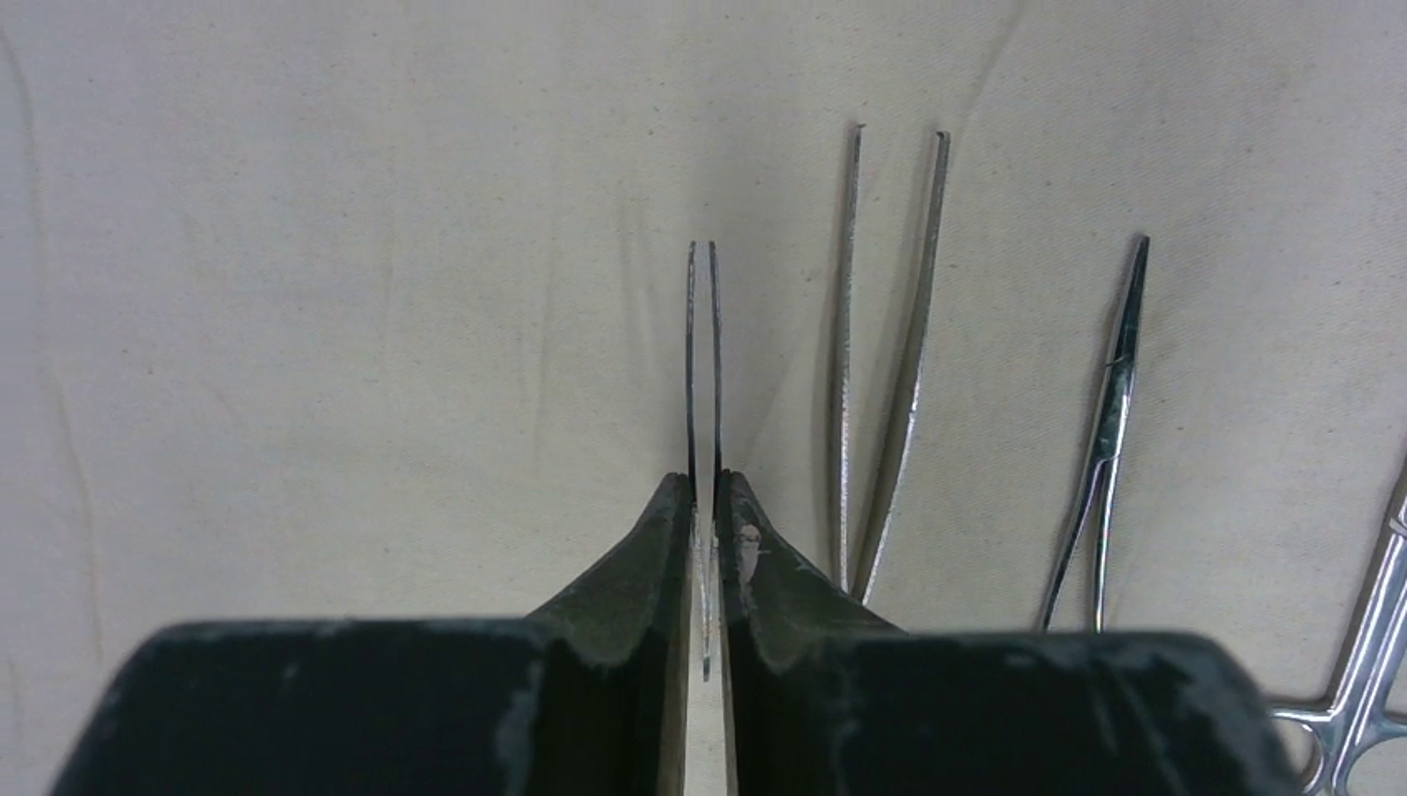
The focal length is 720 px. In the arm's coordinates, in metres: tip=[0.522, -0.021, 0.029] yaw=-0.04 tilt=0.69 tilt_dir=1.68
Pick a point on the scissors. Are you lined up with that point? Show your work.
Scissors: pixel (1346, 722)
Where the gripper would land if lowered straight down: (710, 477)
Offset right in the image ~ 0.139 m
Offset up in the image ~ -0.053 m
Image right, in the arm's axes = (cos(yaw), sin(yaw)) = (cos(-0.04), sin(-0.04)) = (0.999, -0.040)
Image up, in the arm's axes = (-sin(yaw), cos(yaw)) = (0.040, 0.999)
Move = offset right * image right + offset up * image up = 0.139 * (0.999, -0.040) + (-0.053) * (0.040, 0.999) = (0.137, -0.059) m
New position = tip + move = (0.522, -0.021) + (0.137, -0.059) = (0.659, -0.080) m
Length of the move = sqrt(0.137**2 + (-0.059)**2) = 0.149 m
Lined up (within 0.02 m)? 0.149 >= 0.02, so no
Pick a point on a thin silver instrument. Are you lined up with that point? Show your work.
Thin silver instrument: pixel (1115, 393)
Where the gripper would land if lowered straight down: (710, 477)
Offset right in the image ~ 0.082 m
Offset up in the image ~ 0.019 m
Image right, in the arm's axes = (cos(yaw), sin(yaw)) = (cos(-0.04), sin(-0.04)) = (0.999, -0.040)
Image up, in the arm's axes = (-sin(yaw), cos(yaw)) = (0.040, 0.999)
Move = offset right * image right + offset up * image up = 0.082 * (0.999, -0.040) + 0.019 * (0.040, 0.999) = (0.083, 0.016) m
New position = tip + move = (0.522, -0.021) + (0.083, 0.016) = (0.605, -0.005) m
Length of the move = sqrt(0.083**2 + 0.016**2) = 0.085 m
Lined up (within 0.02 m)? 0.085 >= 0.02, so no
